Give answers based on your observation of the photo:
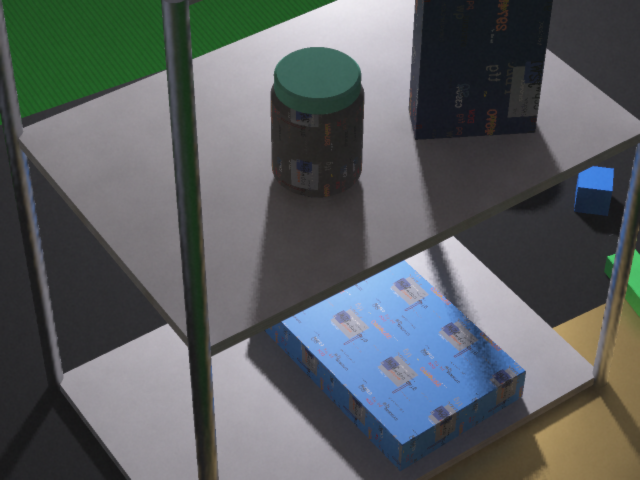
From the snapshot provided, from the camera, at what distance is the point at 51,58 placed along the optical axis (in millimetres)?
2963

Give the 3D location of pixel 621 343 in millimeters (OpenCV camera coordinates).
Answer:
(282, 97, 1473)

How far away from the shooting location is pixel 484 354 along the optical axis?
1.400 metres

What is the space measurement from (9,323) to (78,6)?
1.690m

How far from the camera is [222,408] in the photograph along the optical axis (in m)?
1.400

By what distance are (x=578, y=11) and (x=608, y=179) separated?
33.3 cm

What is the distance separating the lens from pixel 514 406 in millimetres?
1404

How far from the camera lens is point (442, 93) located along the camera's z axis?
118.6cm

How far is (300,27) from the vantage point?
4.327 ft

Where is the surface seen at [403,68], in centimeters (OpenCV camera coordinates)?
(6.8, -13.9, 128.0)

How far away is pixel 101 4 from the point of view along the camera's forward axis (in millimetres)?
3087

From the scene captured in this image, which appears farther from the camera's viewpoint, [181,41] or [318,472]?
[318,472]

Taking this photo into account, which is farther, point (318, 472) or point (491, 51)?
point (318, 472)

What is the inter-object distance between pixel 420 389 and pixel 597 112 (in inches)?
11.60

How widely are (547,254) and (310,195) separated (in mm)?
464

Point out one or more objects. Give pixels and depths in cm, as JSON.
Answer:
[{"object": "cube", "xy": [594, 191], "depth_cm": 158.0}]

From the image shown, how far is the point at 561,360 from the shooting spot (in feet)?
4.736
